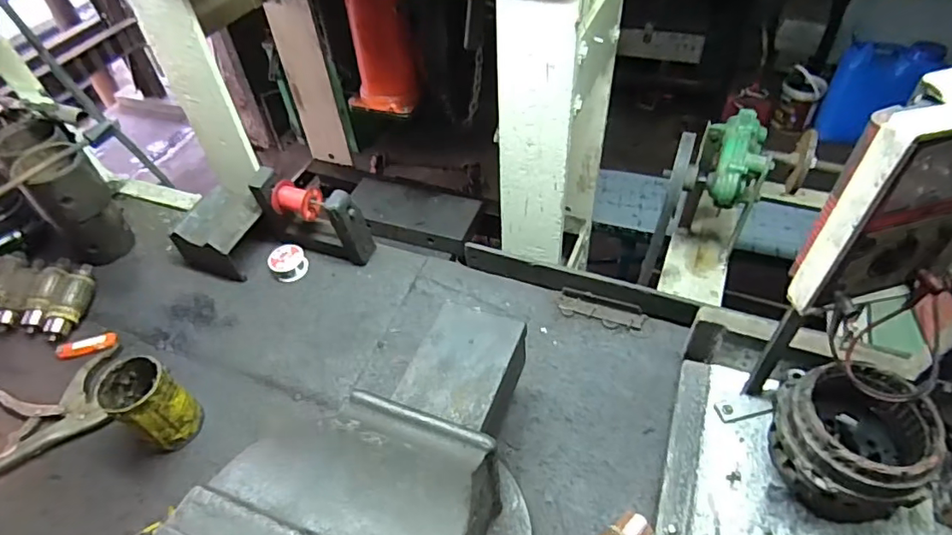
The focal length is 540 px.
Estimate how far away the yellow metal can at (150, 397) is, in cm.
67.9
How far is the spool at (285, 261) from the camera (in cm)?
88.1
